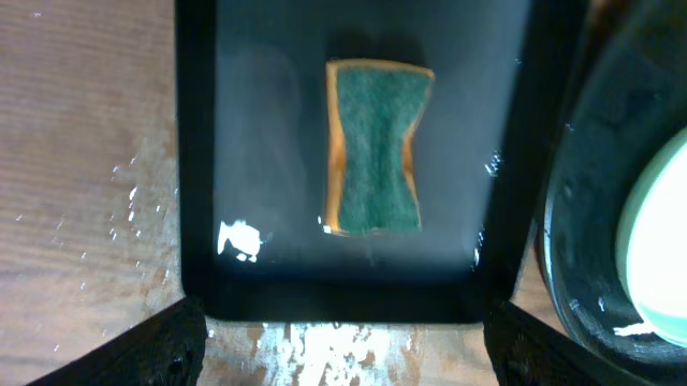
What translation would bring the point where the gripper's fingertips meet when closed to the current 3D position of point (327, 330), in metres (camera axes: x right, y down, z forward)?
(-0.012, 0.062, 0.149)

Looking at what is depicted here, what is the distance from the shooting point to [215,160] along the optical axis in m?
0.198

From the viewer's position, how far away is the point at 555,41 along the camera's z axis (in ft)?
0.609

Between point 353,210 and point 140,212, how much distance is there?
0.126 m

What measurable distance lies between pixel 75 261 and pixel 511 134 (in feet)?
0.901

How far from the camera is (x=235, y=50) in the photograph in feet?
0.605

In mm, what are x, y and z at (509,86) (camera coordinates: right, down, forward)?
(98, -65, 209)

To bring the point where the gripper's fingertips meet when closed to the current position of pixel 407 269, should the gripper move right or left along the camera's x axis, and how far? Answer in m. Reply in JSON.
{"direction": "right", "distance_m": 0.042}

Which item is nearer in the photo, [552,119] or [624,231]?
[552,119]

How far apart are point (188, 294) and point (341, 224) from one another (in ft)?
0.289

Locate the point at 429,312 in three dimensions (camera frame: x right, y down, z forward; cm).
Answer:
(5.2, 7.5, 21.8)

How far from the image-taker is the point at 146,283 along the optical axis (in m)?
0.217

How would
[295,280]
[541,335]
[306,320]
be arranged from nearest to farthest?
[541,335], [306,320], [295,280]

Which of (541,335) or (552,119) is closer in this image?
(541,335)

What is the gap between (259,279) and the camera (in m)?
0.223

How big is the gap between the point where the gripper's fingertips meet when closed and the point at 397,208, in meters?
0.102

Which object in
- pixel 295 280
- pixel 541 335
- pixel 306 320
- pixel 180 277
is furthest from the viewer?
pixel 295 280

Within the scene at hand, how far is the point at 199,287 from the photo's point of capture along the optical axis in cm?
19.2

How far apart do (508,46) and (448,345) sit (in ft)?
0.690

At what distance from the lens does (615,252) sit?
0.253 m

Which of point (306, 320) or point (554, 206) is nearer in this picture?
point (306, 320)

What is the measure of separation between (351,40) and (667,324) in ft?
1.044

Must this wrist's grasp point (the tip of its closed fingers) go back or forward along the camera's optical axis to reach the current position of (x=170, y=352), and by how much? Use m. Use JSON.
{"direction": "back", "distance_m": 0.018}

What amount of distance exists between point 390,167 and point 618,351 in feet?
0.854

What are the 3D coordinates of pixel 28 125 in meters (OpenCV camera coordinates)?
(-0.169, -0.036, 0.183)

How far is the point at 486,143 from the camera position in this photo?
8.54 inches

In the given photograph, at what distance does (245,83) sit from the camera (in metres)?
0.189
